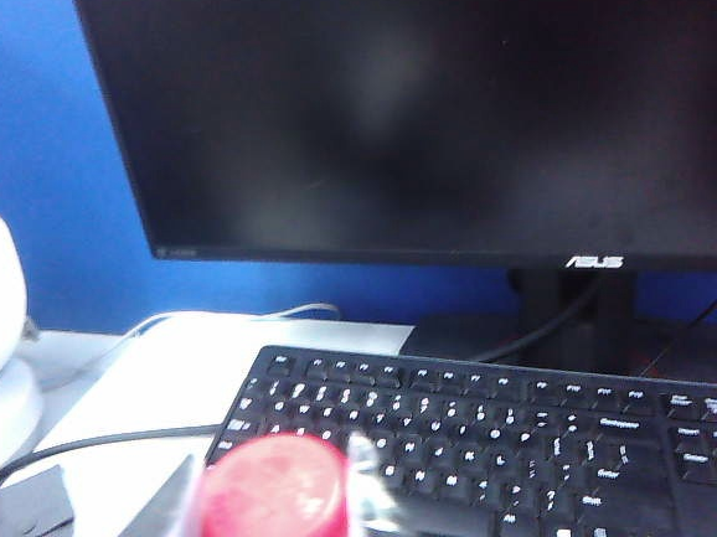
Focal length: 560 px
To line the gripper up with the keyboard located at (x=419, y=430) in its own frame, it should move 6.8 cm right and 23.0 cm down.
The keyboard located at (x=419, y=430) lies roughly 31.1 cm from the fingertips.
